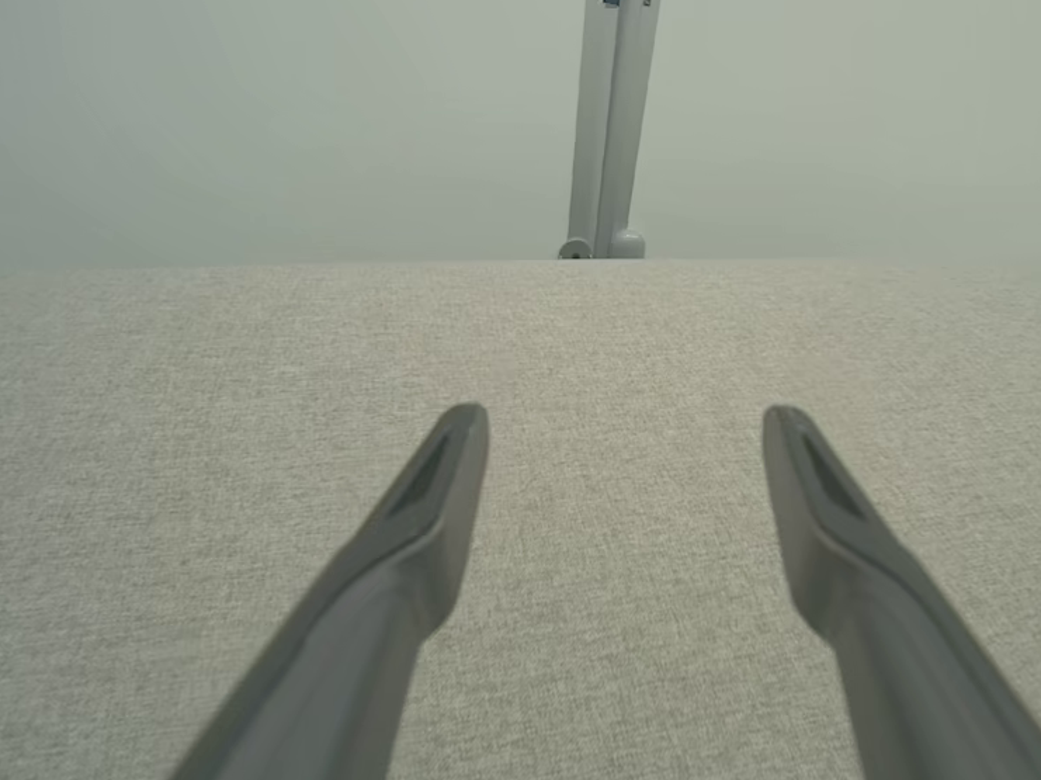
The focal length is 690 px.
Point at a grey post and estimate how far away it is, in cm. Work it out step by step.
Pixel: (611, 75)
Edge pixels: (579, 79), (649, 85)
Size in pixels = √((649 − 579)² + (85 − 79)²) = 70 px
Physical size ≈ 7.0 cm
Distance from the camera = focal length × physical size ÷ size in pixels = 690 × 7.0 ÷ 70 = 69.0 cm
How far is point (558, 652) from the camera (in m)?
0.193
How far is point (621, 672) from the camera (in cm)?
19.1
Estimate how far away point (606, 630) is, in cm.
20.0
